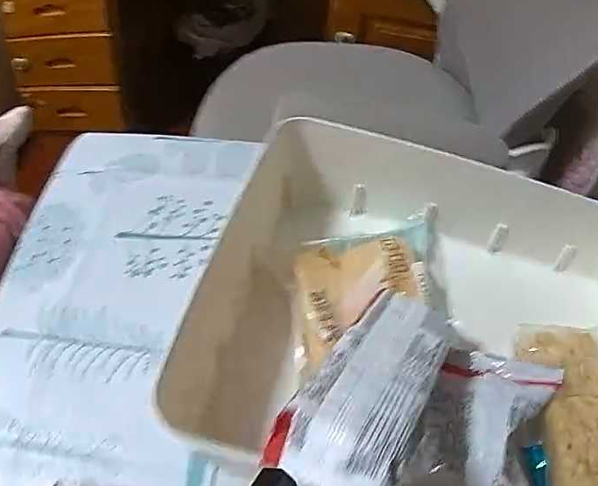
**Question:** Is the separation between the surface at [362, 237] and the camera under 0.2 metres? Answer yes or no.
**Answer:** No.

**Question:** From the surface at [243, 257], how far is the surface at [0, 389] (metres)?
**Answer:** That's roughly 0.226 metres.

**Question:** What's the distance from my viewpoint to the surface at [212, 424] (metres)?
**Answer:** Looks like 0.352 metres.

